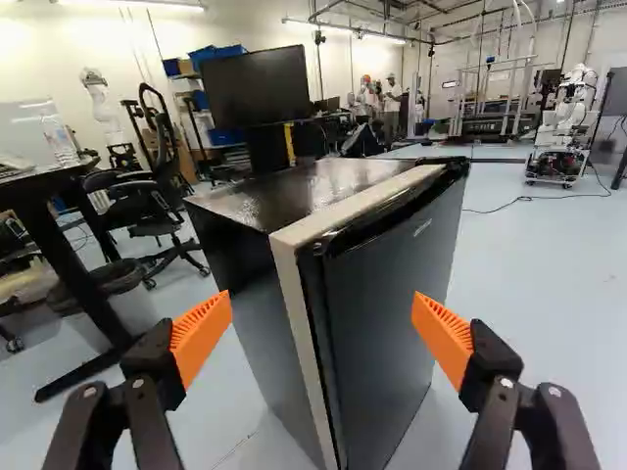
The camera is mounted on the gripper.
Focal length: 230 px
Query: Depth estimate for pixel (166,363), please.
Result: 11.0 centimeters.
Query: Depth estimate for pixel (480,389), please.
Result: 10.7 centimeters.
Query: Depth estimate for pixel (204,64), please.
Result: 289.4 centimeters.
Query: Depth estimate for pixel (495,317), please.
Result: 110.1 centimeters.
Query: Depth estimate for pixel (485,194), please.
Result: 259.0 centimeters.
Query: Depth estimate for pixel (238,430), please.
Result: 77.9 centimeters.
